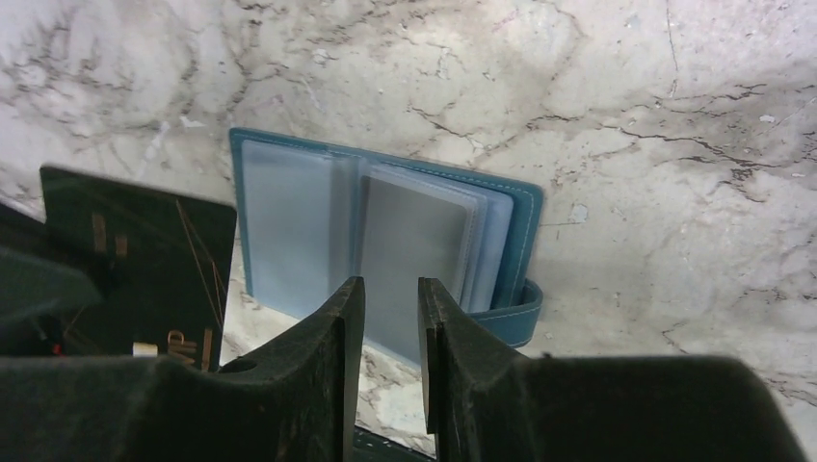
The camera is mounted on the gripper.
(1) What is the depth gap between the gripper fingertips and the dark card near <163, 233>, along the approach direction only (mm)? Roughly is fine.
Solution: 6 millimetres.
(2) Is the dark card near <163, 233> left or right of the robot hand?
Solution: Left.
